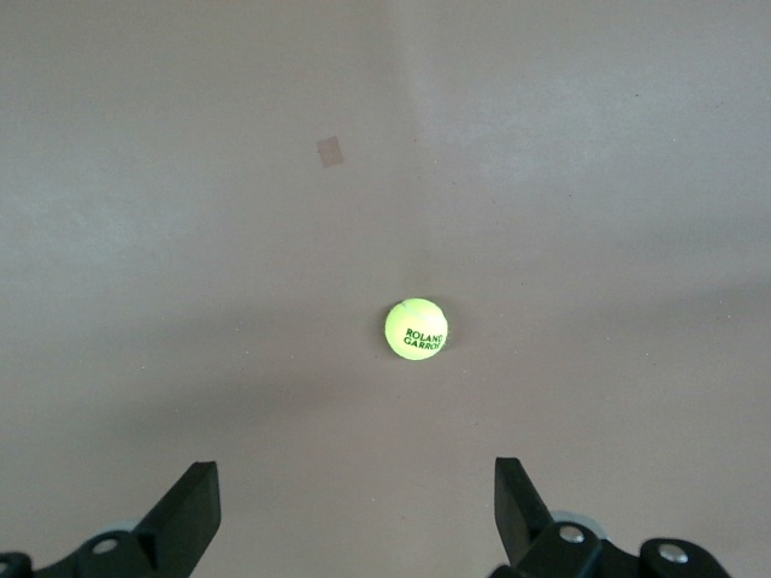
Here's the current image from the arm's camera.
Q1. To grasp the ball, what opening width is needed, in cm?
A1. 6.9 cm

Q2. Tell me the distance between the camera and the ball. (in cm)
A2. 48.9 cm

